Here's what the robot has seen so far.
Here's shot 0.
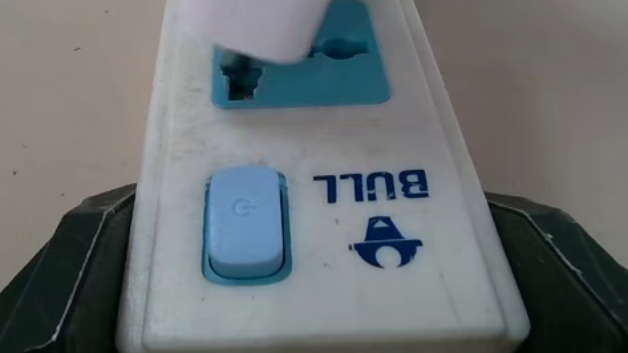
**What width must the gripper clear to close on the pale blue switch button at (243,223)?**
1.2 centimetres.

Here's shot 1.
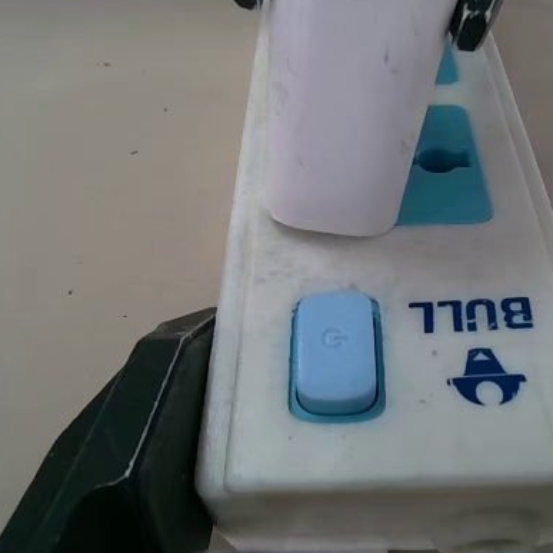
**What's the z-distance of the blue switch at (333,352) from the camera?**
7.7 centimetres.

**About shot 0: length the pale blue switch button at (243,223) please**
1.8 centimetres.

